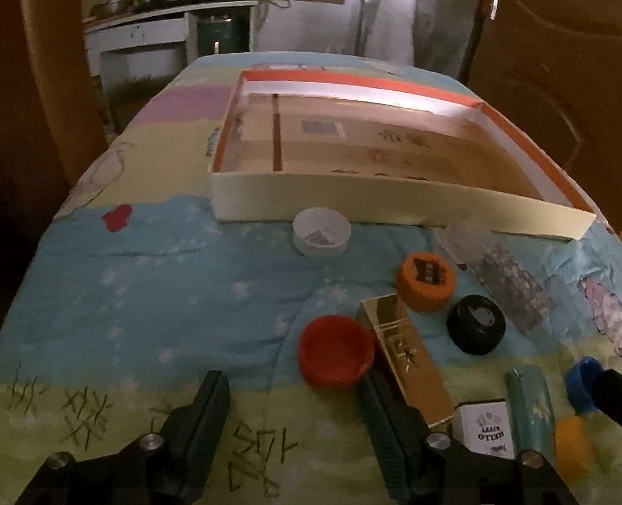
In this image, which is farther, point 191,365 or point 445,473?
point 191,365

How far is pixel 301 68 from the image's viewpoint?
0.467 meters

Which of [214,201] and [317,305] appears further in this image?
[214,201]

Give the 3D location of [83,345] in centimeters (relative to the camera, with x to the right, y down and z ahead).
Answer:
(-10.4, 3.9, 11.9)

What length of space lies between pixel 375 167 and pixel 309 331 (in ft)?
0.512

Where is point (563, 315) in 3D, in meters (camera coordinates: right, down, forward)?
(0.160, 0.034, 0.159)

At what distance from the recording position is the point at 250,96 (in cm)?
32.8

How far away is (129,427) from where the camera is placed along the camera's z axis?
98 millimetres

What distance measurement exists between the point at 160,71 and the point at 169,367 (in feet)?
6.652

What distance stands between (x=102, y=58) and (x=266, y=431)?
6.434 ft

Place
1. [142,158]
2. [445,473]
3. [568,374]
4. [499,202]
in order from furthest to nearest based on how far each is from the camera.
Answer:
[142,158], [499,202], [568,374], [445,473]

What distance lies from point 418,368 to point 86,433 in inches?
5.30

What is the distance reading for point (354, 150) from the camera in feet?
0.826

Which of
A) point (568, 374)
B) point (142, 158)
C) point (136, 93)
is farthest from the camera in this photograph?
point (136, 93)

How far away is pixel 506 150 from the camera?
0.311 m

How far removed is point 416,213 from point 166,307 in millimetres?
148

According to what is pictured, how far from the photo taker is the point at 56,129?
0.593ft

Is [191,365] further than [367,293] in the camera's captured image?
No

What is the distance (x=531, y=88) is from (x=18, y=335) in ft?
3.503

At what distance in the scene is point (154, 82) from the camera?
1.604 metres

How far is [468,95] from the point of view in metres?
0.513

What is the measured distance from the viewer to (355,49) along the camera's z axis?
180.0 centimetres

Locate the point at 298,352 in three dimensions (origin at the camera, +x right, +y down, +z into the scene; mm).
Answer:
(-5, 39, 123)
